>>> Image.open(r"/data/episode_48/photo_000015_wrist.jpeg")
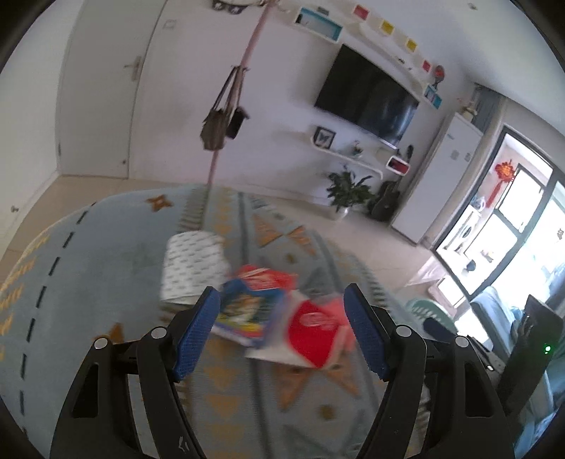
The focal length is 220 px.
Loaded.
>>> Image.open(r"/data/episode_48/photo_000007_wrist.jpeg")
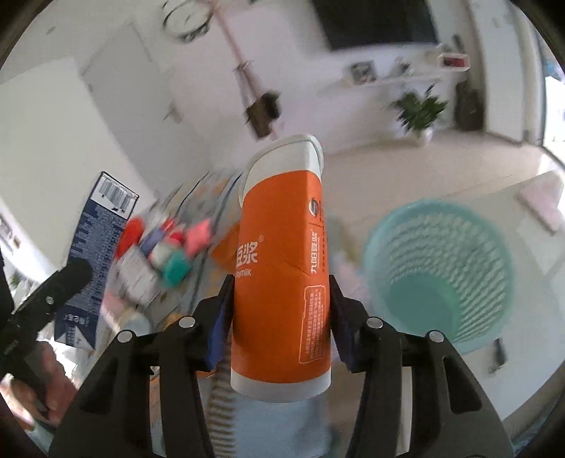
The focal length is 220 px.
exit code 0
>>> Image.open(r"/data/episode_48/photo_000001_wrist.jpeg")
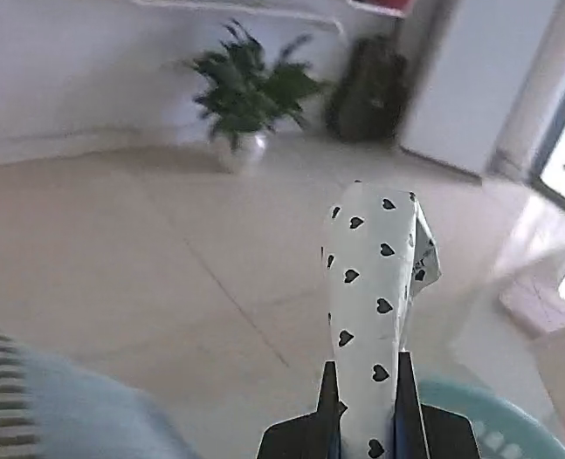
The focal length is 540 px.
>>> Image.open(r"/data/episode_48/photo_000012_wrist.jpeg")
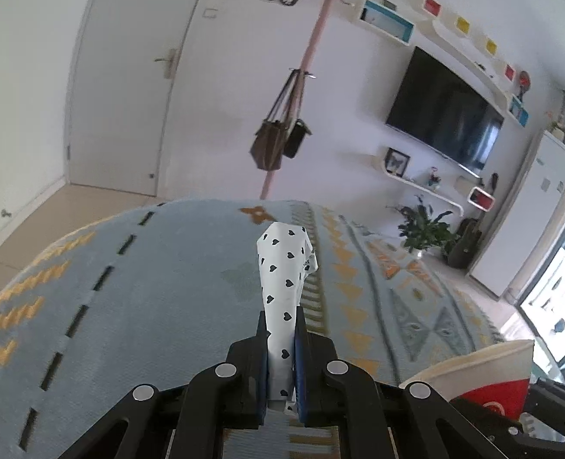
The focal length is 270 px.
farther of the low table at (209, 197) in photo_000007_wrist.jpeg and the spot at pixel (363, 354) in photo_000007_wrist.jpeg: The low table at (209, 197) in photo_000007_wrist.jpeg
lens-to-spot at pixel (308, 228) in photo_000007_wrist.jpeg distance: 10.1 centimetres
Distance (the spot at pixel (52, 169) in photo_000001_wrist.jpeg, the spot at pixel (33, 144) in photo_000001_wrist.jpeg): 11.9 centimetres
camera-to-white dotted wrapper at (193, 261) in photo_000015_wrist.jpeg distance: 21.1 centimetres
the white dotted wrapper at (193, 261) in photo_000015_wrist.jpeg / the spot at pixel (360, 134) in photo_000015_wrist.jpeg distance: 204.5 centimetres
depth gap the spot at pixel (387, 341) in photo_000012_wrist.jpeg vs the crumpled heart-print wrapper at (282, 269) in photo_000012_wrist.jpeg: 8.6 centimetres
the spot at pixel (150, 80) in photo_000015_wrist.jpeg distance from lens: 105.0 centimetres
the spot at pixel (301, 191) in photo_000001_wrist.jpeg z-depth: 203.3 centimetres
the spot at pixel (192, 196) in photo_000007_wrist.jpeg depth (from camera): 46.0 centimetres
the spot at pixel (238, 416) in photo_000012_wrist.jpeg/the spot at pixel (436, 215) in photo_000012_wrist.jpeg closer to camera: The spot at pixel (238, 416) in photo_000012_wrist.jpeg
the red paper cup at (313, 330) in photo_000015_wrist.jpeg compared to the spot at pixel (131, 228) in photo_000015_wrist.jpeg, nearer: The red paper cup at (313, 330) in photo_000015_wrist.jpeg
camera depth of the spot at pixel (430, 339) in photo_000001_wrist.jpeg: 86.3 centimetres
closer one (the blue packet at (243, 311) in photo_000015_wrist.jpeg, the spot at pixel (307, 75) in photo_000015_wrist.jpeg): The blue packet at (243, 311) in photo_000015_wrist.jpeg
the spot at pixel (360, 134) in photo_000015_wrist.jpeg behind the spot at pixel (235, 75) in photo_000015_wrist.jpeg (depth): 74.8 centimetres
